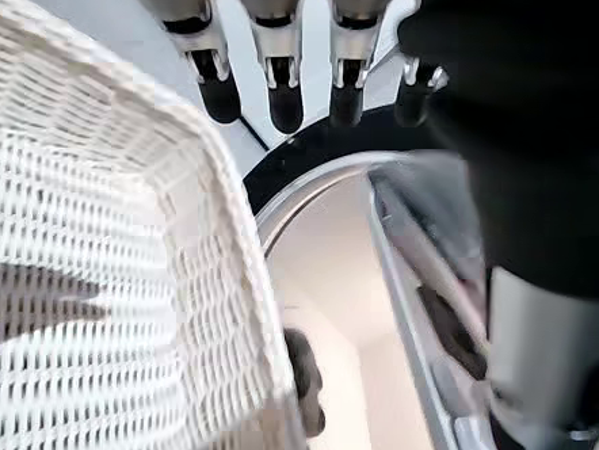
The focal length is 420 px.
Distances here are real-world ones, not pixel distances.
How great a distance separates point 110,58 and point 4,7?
57 mm

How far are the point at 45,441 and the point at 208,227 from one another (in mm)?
161

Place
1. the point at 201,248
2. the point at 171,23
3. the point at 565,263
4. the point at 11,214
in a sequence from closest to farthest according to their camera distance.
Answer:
1. the point at 565,263
2. the point at 171,23
3. the point at 11,214
4. the point at 201,248

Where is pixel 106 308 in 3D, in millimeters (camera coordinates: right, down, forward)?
(-118, 51, 258)

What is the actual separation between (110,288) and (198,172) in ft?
0.36

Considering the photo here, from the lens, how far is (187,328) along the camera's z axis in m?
0.29

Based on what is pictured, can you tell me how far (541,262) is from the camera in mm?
65

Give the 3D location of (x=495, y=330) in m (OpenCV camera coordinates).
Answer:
(0.037, 0.020, 0.080)

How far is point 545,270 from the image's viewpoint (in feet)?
0.21

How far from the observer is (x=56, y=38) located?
0.747 ft

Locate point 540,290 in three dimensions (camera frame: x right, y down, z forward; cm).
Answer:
(3.8, 1.0, 6.8)

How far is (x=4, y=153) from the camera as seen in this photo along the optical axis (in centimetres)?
24.4

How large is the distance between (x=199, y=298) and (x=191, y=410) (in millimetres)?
72

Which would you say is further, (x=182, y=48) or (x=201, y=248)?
(x=201, y=248)

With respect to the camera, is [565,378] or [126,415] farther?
[126,415]

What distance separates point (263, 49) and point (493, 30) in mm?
107

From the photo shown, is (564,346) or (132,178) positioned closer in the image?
(564,346)

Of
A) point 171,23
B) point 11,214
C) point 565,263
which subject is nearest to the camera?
point 565,263

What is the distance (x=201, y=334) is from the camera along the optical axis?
28.7cm

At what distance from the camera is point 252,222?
30.7 cm

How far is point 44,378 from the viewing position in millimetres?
214

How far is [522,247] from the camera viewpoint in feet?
0.22

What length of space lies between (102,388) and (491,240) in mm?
236
